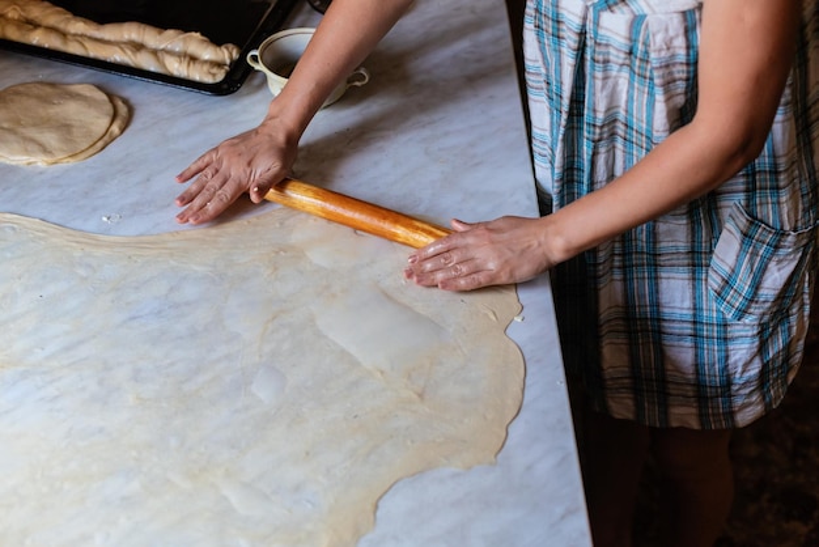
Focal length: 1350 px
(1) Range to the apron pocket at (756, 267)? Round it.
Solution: 1.7 m
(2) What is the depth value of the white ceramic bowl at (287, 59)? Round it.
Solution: 1.9 m
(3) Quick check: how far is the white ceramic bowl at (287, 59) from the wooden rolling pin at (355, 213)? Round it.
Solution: 0.4 m
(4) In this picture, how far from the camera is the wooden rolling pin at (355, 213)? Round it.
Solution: 1.7 m
